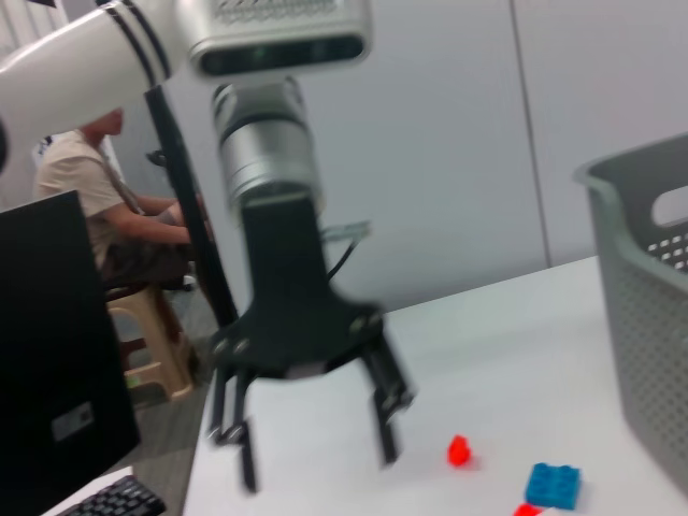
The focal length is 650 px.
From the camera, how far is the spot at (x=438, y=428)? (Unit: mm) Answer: ~539 mm
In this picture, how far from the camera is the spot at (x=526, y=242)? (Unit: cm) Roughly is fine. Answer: ~80 cm
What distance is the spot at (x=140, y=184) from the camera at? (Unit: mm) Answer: ~3518 mm
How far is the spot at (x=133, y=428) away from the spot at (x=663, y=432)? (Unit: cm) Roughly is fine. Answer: ~66 cm
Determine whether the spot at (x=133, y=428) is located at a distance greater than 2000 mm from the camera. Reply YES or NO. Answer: NO
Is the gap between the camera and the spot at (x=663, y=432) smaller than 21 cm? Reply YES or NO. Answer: NO
